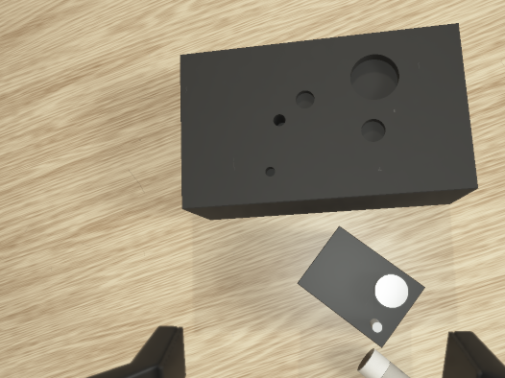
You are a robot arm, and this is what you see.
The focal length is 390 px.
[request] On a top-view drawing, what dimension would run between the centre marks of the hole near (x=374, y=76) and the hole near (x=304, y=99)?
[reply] 5 cm.
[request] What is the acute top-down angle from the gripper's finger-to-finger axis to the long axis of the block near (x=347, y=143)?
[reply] 4 deg.
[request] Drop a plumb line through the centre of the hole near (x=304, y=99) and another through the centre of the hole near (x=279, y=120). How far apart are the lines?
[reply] 2 cm.
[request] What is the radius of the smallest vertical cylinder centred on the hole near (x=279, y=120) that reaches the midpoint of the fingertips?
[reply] 14 cm.
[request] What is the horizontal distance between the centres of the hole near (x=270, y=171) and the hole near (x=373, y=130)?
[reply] 7 cm.
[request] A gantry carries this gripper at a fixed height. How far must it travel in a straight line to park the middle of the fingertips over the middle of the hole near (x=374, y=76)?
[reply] 16 cm.
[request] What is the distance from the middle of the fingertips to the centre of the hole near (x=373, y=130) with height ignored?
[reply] 13 cm.
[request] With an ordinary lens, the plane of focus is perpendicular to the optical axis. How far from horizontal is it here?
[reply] 17 deg.
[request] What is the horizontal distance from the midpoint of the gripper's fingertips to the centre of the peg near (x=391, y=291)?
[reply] 5 cm.
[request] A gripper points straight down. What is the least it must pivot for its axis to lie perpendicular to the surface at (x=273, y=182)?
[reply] 0 deg.
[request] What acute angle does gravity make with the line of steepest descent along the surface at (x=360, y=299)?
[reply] 90 deg.
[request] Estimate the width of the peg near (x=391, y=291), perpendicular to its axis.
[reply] 2 cm.
